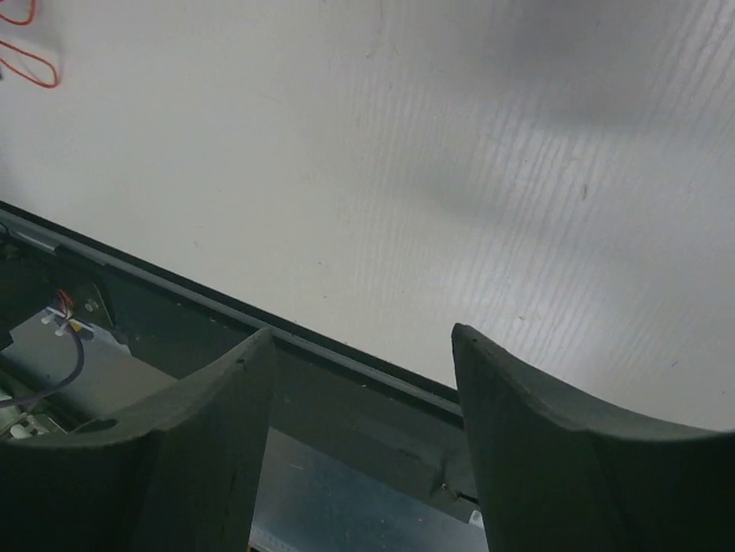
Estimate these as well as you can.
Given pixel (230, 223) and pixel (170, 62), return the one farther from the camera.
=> pixel (230, 223)
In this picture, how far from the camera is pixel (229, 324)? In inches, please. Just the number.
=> 15.6
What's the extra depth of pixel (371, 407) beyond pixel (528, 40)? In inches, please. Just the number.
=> 7.5
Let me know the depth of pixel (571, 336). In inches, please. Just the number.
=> 9.8
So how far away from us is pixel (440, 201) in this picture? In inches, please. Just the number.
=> 9.4
